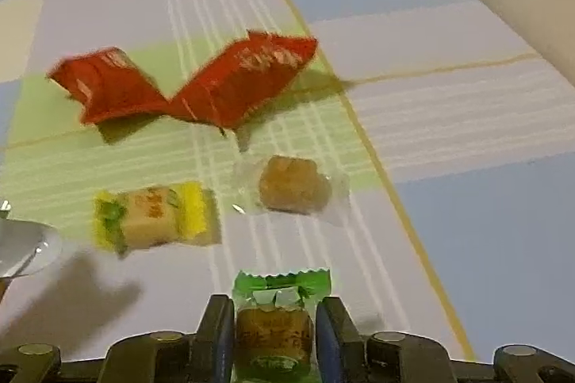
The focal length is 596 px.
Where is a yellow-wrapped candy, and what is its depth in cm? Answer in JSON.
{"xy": [154, 224], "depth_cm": 22.3}
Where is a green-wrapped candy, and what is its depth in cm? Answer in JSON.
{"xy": [274, 331], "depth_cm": 13.1}
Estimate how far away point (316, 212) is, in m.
0.233
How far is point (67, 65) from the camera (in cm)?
30.0
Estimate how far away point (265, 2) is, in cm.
37.7
